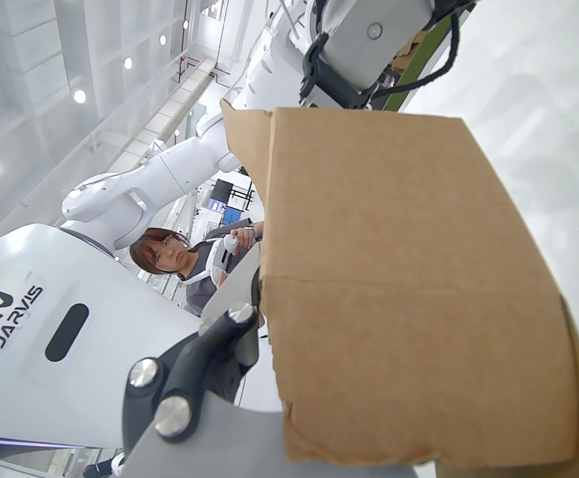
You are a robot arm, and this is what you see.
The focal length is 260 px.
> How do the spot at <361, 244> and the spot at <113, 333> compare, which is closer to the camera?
Looking at the spot at <361, 244> and the spot at <113, 333>, what sits nearer the lens is the spot at <361, 244>.
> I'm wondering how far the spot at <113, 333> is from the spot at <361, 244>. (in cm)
The distance separating the spot at <361, 244> and the spot at <113, 333> is roughly 37.5cm.
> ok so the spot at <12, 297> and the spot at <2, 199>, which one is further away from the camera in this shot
Given the spot at <12, 297> and the spot at <2, 199>, the farther one from the lens is the spot at <2, 199>.
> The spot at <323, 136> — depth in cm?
The spot at <323, 136> sits 7.8cm from the camera.
